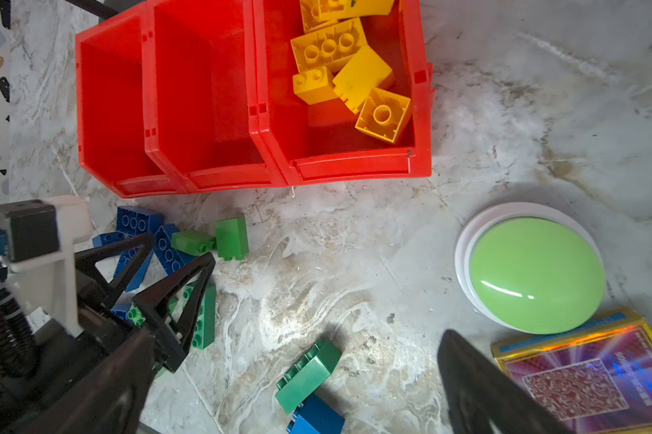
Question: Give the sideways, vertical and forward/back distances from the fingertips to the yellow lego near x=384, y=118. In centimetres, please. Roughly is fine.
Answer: Move 7 cm right, 3 cm up and 16 cm forward.

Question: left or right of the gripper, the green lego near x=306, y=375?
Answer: I'd say right.

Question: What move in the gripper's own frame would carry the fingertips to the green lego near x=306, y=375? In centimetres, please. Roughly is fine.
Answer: In the gripper's own frame, the offset from the fingertips to the green lego near x=306, y=375 is 1 cm right, 17 cm down and 10 cm forward.

